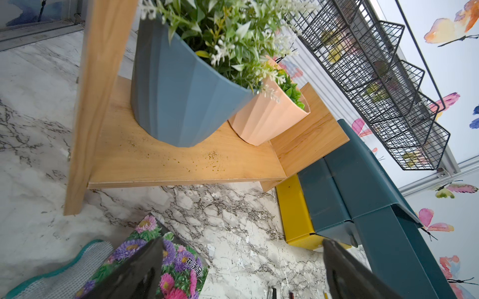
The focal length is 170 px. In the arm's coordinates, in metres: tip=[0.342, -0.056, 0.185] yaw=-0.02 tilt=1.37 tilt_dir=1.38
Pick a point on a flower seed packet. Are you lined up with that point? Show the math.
Flower seed packet: pixel (185, 267)
Where the gripper would land if lowered vertically: (141, 298)
Gap right in the picture ≈ 0.036 m
Gap up in the picture ≈ 0.032 m
Picture right, in the arm's axes = (cos(yaw), sin(yaw)) = (cos(-0.02), sin(-0.02)) = (1.000, -0.020)
Picture up, in the arm's axes = (-sin(yaw), cos(yaw)) = (0.020, 1.000)
Move = gap right × picture right + gap up × picture up = 0.036 × (1.000, -0.020) + 0.032 × (0.020, 1.000) = (0.037, 0.031) m
Goal = tip + move = (0.342, -0.056) + (0.037, 0.031) = (0.379, -0.025) m
Length of the move = √(0.037² + 0.031²) = 0.048 m
Lined up (within 0.02 m)? 0.048 ≥ 0.02, so no
